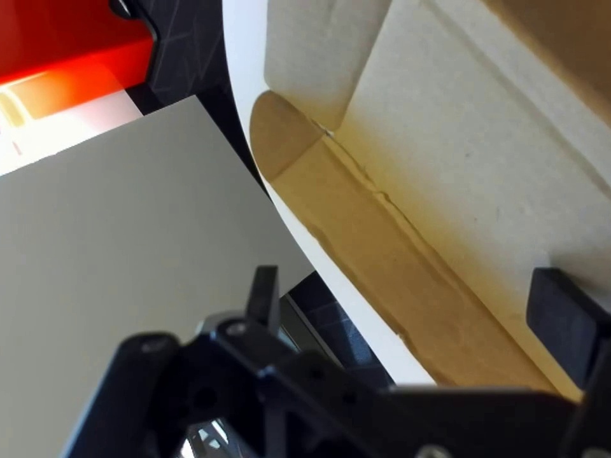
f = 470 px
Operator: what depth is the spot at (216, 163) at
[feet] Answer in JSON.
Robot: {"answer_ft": 4.9}
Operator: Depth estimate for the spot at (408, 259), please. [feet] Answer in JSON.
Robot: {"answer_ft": 0.7}
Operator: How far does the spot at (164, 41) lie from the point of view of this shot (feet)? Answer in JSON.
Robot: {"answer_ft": 5.7}
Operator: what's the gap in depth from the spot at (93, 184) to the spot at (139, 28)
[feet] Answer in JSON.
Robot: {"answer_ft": 1.6}
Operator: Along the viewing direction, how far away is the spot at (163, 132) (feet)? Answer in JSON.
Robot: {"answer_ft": 4.7}
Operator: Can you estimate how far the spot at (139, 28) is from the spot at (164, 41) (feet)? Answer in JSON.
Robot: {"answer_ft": 0.4}
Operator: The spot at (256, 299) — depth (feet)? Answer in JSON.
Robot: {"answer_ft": 0.4}
